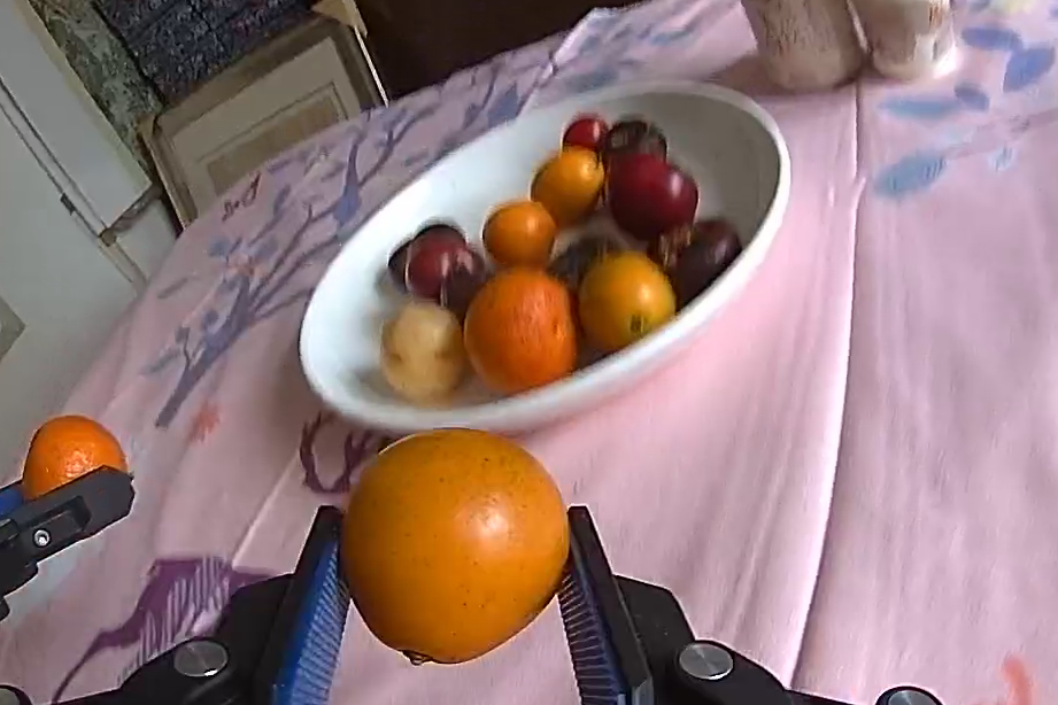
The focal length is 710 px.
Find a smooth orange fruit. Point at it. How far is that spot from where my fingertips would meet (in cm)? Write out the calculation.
Where the fingertips would meet: pixel (462, 544), depth ≈ 12.9 cm
Smooth orange fruit: pixel (454, 521), depth ≈ 10.2 cm
Ahead = object depth - fingertip depth = 10.2 - 12.9 = -2.7 cm
Right of the fingertips ≈ -0.1 cm
Down from the fingertips ≈ -1.1 cm
Total distance = √(ahead² + right² + down²) = √((-2.7)² + (-0.1)² + (-1.1)²) = 2.9 cm
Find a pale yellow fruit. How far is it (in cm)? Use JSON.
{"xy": [423, 346], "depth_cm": 29.7}
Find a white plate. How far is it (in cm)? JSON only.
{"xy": [723, 133], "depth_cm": 33.6}
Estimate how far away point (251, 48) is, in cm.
135.1
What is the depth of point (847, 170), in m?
0.293
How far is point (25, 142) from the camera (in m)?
1.346
